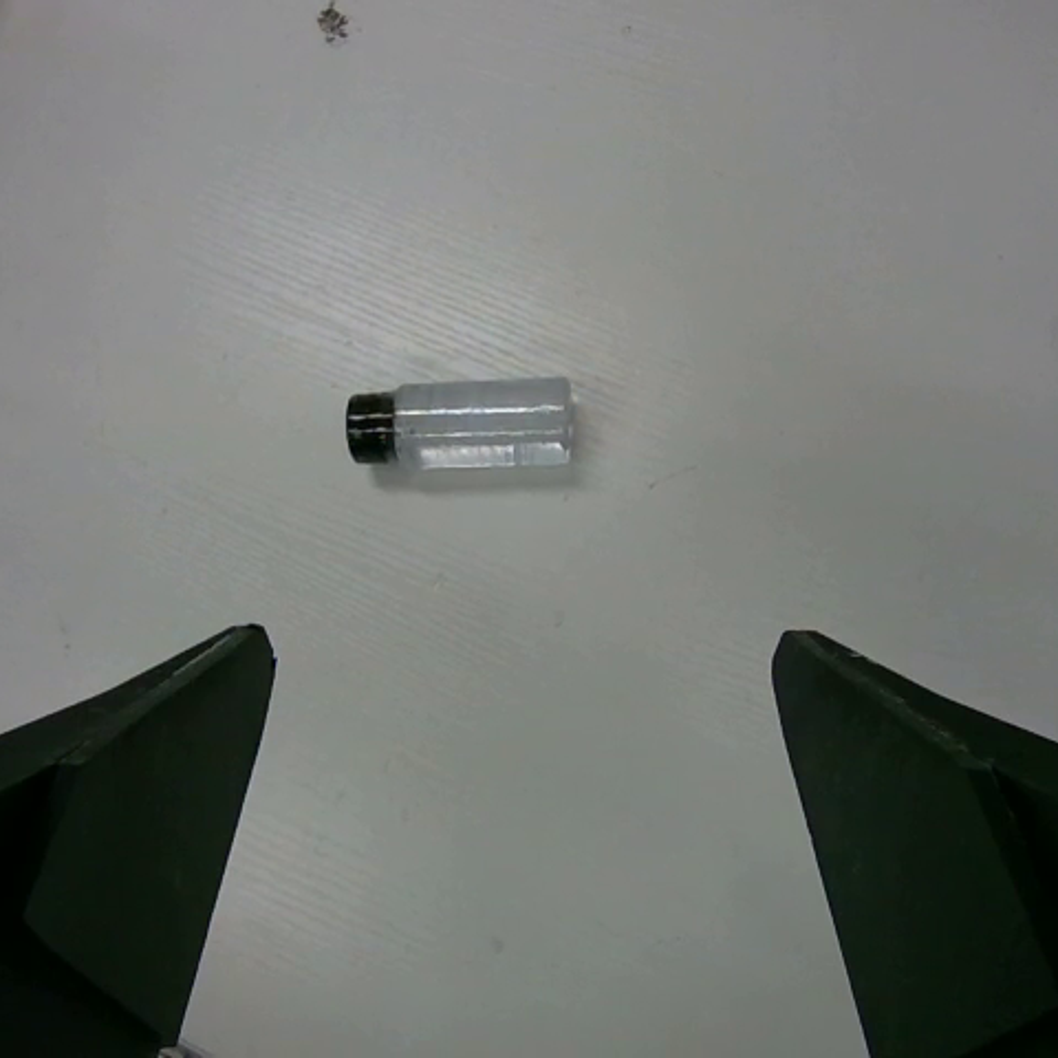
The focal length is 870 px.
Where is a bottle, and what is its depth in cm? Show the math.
Location: (516, 419)
Opposite edges: (347, 427), (573, 421)
Size in pixels = sqrt((573 - 347)^2 + (427 - 421)^2) = 226 px
Physical size: about 9.0 cm
Distance from the camera = focal length * physical size / size in pixels = 870 * 9.0 / 226 = 34.6 cm
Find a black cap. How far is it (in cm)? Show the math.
Location: (371, 408)
Opposite edges: (369, 393), (372, 461)
Size in pixels = sqrt((372 - 369)^2 + (461 - 393)^2) = 68 px
Physical size: about 2.7 cm
Distance from the camera = focal length * physical size / size in pixels = 870 * 2.7 / 68 = 34.5 cm
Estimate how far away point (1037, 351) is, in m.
0.35
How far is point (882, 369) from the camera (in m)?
0.35
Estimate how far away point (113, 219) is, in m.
0.41
